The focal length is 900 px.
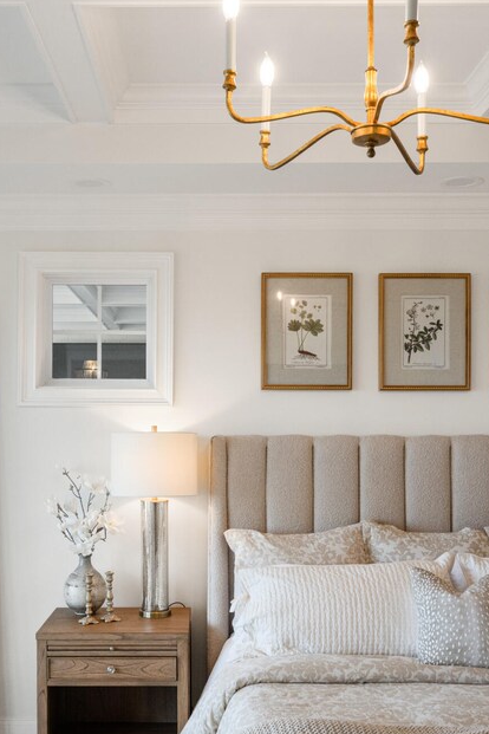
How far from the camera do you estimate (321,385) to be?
409cm

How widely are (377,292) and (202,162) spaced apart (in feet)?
3.40

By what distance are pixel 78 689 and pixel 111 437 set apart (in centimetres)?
112

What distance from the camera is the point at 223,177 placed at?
3848 millimetres

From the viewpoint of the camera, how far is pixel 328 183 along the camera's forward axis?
13.0 ft

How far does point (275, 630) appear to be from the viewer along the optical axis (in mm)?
3195

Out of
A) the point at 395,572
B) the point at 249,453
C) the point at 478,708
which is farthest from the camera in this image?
the point at 249,453

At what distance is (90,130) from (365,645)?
7.41 feet

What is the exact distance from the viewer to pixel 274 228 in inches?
164

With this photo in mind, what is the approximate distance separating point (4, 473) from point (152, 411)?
2.41ft

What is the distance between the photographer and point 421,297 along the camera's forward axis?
4.14 m

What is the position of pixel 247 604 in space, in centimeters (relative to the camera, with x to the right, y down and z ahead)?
(1, 91, 342)

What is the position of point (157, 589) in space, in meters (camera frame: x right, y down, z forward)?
(-0.37, 0.94, 3.73)

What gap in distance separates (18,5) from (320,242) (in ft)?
6.14

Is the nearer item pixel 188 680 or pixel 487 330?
pixel 188 680

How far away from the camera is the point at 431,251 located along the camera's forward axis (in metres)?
4.18

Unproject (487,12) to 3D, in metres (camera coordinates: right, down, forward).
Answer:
(0.78, -1.13, 3.02)

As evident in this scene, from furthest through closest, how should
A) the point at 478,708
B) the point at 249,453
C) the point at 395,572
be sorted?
the point at 249,453, the point at 395,572, the point at 478,708

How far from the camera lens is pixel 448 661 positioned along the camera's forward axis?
302cm

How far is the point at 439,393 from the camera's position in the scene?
4122 mm

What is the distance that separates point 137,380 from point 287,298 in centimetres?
78

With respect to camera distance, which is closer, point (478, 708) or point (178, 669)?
point (478, 708)

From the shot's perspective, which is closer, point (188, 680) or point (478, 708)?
point (478, 708)
